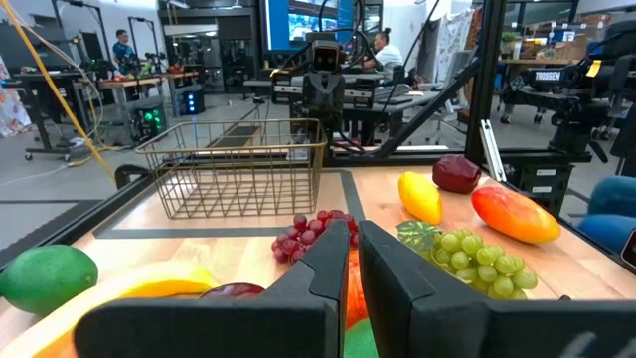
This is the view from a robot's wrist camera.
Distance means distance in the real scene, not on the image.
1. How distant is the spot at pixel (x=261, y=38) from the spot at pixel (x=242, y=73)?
13.5 feet
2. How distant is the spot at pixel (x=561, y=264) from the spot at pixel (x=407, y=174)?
0.8 feet
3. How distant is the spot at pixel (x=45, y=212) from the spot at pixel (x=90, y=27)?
10.9 feet
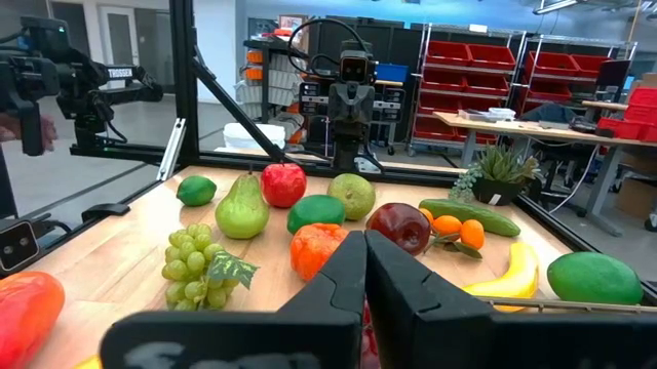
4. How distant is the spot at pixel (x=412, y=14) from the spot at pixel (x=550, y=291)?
15.3 feet
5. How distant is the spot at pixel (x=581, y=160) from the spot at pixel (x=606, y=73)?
6.0 feet
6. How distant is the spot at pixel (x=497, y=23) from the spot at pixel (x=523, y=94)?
3.4 feet
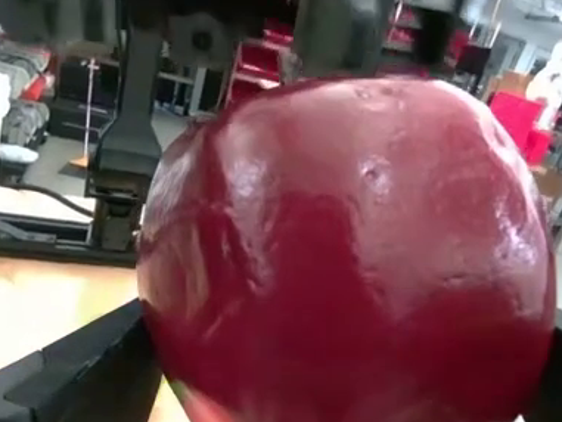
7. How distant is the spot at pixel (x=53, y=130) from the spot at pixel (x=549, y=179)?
11.1 feet
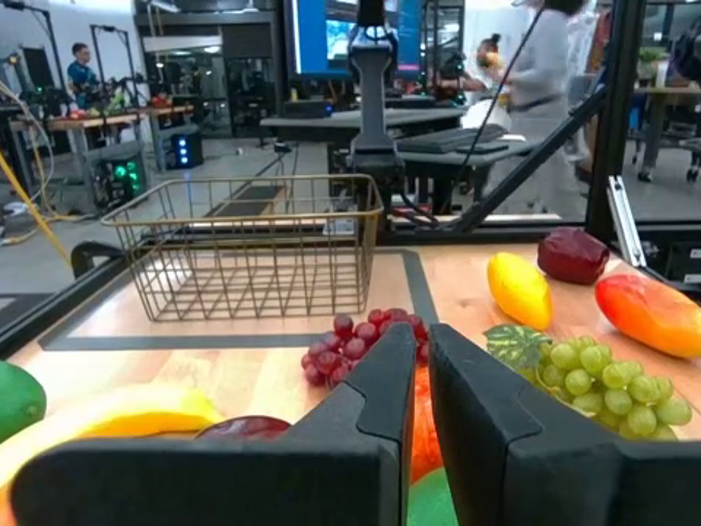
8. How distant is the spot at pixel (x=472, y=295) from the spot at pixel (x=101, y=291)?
1.5 feet
